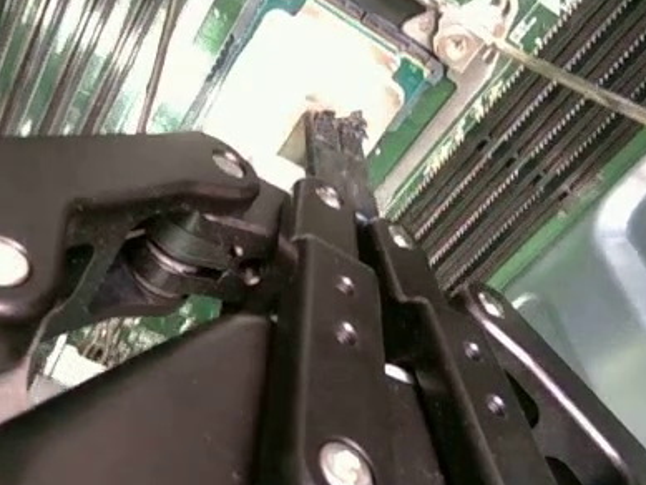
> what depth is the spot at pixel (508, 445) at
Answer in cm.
Roughly 8.7 centimeters.
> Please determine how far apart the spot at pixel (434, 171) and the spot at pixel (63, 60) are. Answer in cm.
Roughly 10.5 centimeters.
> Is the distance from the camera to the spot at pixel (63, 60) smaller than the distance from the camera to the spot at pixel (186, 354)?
No.
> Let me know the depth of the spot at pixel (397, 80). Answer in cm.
Roughly 17.3 centimeters.
